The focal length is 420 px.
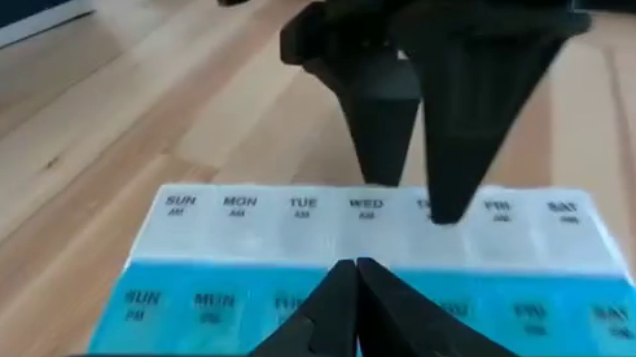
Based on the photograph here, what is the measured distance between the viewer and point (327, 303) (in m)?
0.08

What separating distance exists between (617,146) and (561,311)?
165 mm

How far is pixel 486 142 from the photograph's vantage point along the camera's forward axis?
146 mm

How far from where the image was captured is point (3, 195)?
9.47 inches

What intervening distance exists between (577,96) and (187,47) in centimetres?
31.4

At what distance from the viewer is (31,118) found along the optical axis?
30.2 centimetres

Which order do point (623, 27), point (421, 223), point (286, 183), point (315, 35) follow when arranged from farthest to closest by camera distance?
1. point (623, 27)
2. point (286, 183)
3. point (315, 35)
4. point (421, 223)

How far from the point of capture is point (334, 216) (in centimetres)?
17.4

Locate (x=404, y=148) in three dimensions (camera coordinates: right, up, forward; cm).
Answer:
(4.2, 1.5, 20.5)

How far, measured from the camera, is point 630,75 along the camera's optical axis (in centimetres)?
31.1

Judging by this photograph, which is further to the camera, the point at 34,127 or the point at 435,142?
the point at 34,127

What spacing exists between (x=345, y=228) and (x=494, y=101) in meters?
0.07

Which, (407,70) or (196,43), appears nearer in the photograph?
(407,70)

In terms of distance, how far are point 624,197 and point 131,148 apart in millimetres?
288

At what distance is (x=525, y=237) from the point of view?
0.527ft

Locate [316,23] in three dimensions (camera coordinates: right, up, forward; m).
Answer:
(-0.001, 0.074, 0.205)

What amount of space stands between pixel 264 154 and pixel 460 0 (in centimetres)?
16.4

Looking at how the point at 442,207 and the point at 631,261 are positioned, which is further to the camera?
the point at 631,261

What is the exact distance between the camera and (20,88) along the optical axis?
1.097ft

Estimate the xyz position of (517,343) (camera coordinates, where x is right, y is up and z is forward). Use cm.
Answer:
(6.2, -5.1, 12.7)

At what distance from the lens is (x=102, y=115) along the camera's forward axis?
11.80 inches

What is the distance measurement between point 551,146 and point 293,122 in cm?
16.1

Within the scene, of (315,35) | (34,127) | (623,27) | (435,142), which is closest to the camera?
(435,142)
